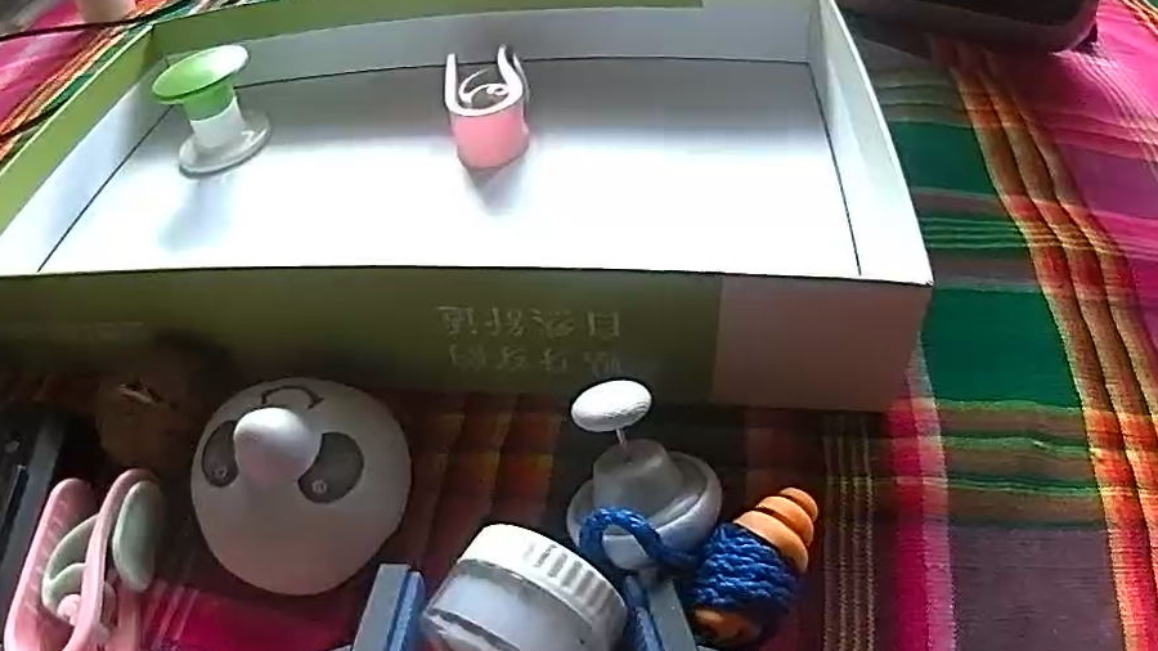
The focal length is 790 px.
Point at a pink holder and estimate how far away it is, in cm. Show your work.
Pixel: (489, 115)
Edges: (448, 118), (526, 105)
Size in the image = √((526 - 448)² + (118 - 105)²) = 79 px
Real size ≈ 2.1 cm
Distance = focal length × real size / size in the image = 790 × 2.1 / 79 = 21.0 cm
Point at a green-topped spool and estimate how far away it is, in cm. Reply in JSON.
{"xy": [206, 108], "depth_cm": 22.6}
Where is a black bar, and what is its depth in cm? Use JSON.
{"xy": [0, 507], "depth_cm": 13.5}
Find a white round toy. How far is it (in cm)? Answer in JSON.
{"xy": [299, 488], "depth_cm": 13.3}
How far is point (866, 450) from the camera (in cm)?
14.1
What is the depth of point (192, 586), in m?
0.143
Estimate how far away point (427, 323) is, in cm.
14.5
